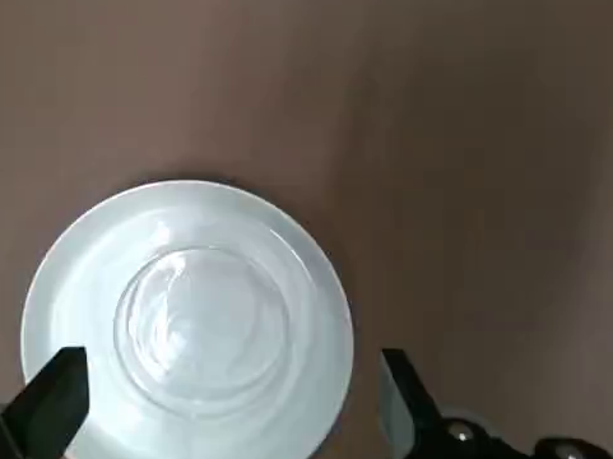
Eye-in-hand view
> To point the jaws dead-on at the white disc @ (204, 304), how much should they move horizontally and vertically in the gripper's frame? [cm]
The gripper should go 2.6 cm left and 2.6 cm down.
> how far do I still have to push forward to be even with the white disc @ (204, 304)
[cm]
Around 12.0 cm to go.
